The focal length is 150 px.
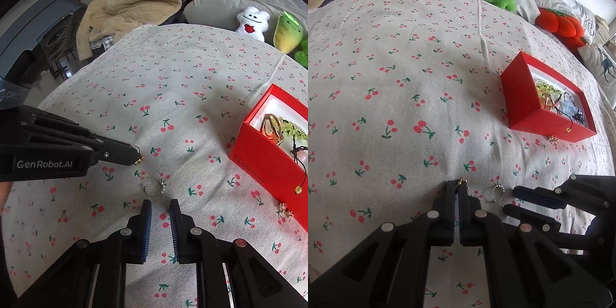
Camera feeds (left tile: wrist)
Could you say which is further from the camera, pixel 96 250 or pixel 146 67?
pixel 146 67

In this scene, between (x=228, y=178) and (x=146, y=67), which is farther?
(x=146, y=67)

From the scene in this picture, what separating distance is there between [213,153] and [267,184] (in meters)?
0.063

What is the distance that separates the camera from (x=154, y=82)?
21.2cm

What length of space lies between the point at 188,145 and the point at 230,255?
0.109 m

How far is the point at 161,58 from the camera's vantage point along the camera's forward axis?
27.1 cm

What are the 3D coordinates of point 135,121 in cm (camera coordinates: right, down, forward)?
(-2.3, -3.9, 16.8)

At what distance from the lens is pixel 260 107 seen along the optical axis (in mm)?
105

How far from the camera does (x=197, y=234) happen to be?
6.8 centimetres

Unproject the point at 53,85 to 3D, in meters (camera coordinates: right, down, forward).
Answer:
(-1.458, -1.030, 1.576)

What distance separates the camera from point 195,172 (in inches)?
5.11

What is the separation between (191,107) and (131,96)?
0.088m

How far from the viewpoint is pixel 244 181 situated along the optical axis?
0.120 metres

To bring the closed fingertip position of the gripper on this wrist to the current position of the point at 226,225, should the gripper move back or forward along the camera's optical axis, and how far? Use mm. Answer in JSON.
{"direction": "back", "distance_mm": 25}

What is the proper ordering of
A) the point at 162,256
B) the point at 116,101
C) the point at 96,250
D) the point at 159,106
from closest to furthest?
the point at 96,250, the point at 162,256, the point at 159,106, the point at 116,101

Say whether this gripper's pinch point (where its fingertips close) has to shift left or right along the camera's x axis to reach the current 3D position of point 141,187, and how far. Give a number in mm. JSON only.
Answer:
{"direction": "left", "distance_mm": 19}

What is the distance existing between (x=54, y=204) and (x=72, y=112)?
156mm

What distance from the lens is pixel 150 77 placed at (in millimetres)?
224

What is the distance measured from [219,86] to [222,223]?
185 millimetres

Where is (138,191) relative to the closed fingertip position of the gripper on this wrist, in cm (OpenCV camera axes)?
(-2.1, -1.4, 0.2)

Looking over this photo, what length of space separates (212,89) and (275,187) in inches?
6.02

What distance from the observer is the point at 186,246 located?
6.4 cm

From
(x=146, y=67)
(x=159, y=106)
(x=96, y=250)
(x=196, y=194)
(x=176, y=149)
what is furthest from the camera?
(x=146, y=67)

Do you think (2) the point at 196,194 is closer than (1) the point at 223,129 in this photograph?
Yes

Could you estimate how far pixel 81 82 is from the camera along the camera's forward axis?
28.6cm

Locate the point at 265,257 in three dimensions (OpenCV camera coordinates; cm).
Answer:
(9.6, 8.7, 7.3)

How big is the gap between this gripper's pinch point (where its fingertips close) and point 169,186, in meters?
0.020
